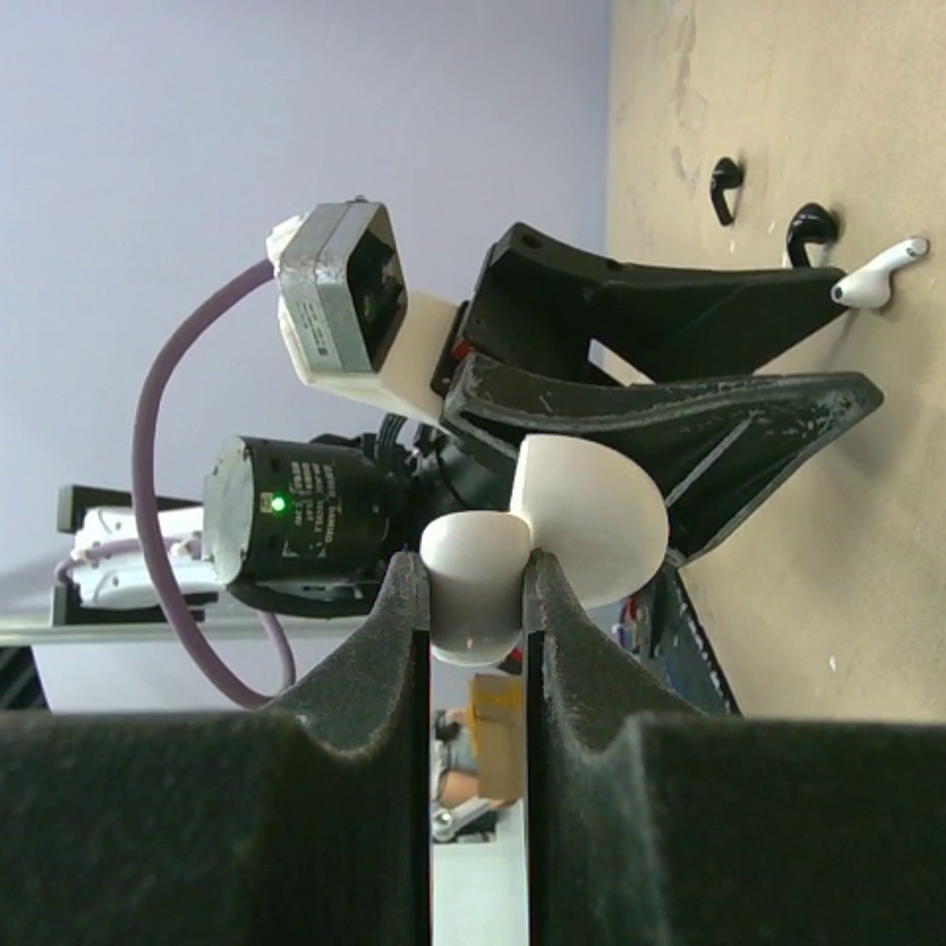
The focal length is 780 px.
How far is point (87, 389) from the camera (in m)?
0.884
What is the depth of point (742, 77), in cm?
36.4
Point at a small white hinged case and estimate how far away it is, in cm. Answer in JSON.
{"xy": [584, 517], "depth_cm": 14.5}
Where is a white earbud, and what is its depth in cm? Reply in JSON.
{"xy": [879, 276], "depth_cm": 23.6}
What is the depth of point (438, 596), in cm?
11.5
